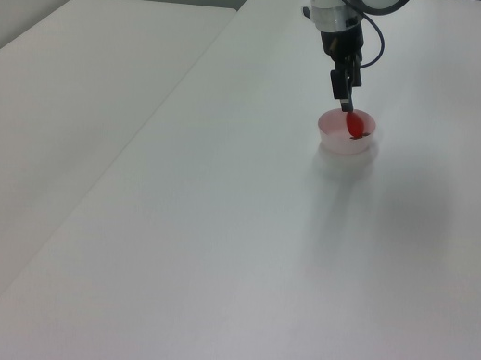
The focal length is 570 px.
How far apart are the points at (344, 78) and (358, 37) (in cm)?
7.7
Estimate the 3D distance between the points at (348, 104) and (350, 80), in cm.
4.7
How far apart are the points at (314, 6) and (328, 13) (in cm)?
3.0
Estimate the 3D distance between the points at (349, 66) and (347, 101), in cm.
6.6
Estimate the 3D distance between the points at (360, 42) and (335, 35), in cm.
4.5
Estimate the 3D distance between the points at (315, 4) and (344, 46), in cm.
9.4
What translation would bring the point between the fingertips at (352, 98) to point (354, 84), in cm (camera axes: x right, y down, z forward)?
1.0, -3.0, 2.7
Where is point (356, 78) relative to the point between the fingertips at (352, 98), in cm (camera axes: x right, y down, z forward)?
1.1, -4.2, 1.5
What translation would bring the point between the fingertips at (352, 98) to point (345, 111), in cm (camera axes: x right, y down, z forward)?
-2.3, 2.8, -3.8
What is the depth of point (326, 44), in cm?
103.3
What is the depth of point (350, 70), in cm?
105.4
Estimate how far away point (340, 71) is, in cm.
101.9
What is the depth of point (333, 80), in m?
1.030
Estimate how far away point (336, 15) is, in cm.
97.6
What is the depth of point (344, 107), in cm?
107.9
